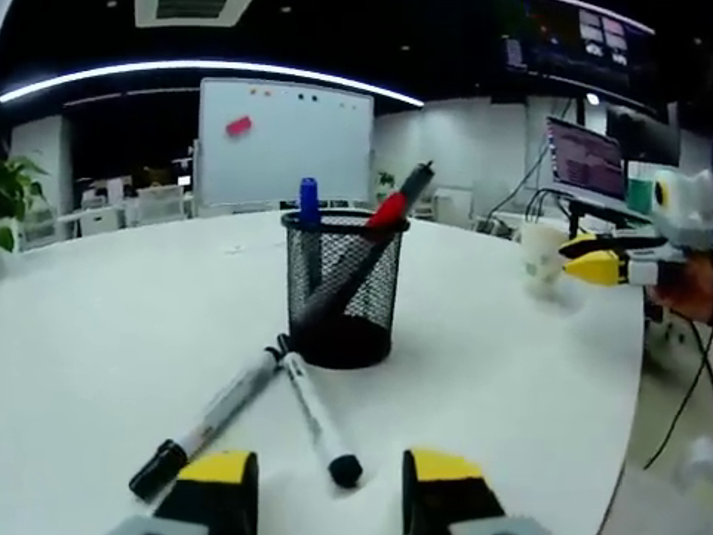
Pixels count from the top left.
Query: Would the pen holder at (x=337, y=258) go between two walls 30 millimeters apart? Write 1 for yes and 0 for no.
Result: 0
